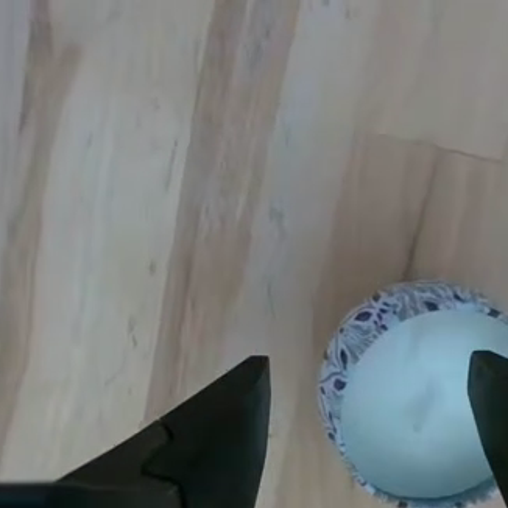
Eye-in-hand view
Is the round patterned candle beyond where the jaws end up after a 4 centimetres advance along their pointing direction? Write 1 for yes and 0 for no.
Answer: 0
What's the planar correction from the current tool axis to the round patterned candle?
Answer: 0.9 centimetres to the right; 1.6 centimetres down
